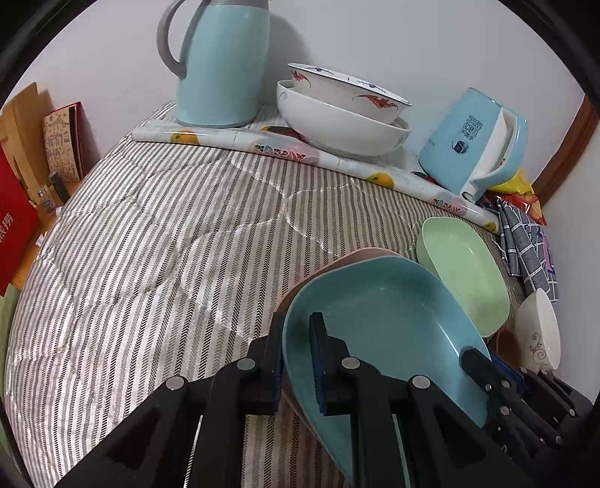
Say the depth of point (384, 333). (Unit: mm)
That's 143 millimeters.
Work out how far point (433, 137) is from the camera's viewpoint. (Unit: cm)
Maybe 31.3 centimeters.
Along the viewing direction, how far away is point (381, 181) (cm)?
26.1 centimeters from the camera.
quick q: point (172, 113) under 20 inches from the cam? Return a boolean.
True
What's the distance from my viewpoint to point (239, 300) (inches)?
It's 6.1 inches away.
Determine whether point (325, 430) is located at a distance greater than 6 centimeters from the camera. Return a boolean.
True
